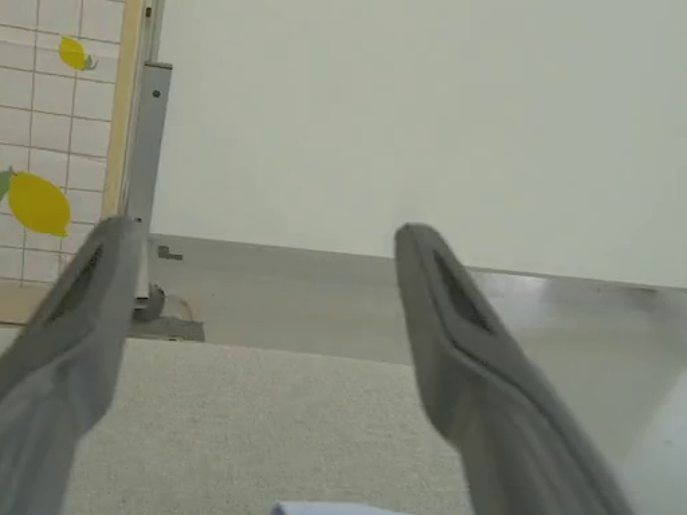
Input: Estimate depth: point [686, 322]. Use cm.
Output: 147.7 centimetres.
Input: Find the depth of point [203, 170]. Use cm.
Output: 104.9 centimetres.
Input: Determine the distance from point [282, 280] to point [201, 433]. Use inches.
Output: 34.2 inches.
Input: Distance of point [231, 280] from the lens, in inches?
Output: 46.5 inches.
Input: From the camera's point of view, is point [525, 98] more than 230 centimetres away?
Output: No.
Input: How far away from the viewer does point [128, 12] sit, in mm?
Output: 739 millimetres.
